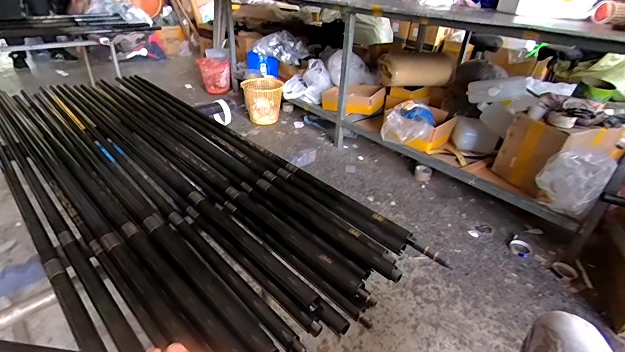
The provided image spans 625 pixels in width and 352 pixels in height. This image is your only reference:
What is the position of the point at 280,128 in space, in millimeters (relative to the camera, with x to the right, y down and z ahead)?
(-206, -306, 2080)

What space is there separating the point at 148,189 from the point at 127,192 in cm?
3.8

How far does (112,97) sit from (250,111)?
111.1cm

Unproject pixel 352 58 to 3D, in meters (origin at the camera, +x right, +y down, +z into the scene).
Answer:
(0.261, -0.764, 2.088)

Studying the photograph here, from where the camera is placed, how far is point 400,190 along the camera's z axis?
1.588 metres

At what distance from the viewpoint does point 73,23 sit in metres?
2.016

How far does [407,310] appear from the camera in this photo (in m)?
1.054

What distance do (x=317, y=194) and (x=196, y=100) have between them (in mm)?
2060

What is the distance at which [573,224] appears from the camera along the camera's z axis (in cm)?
113.3

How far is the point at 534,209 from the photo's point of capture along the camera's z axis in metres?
1.230

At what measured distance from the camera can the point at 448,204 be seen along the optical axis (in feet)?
5.035

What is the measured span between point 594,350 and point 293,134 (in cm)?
168.2

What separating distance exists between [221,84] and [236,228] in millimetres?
2164

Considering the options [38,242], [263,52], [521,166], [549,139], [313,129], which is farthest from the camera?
[263,52]

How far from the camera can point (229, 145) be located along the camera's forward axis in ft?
2.577

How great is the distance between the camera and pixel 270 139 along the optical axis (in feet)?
6.354

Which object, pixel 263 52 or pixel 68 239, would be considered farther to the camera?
pixel 263 52

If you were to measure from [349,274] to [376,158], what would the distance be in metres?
1.496

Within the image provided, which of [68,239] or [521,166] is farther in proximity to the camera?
[521,166]

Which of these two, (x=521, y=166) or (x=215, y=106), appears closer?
(x=215, y=106)

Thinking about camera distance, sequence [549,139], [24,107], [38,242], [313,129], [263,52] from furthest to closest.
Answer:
1. [263,52]
2. [313,129]
3. [549,139]
4. [24,107]
5. [38,242]

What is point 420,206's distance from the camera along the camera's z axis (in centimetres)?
149.6

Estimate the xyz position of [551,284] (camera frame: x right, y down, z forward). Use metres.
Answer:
(0.845, 0.384, 1.149)
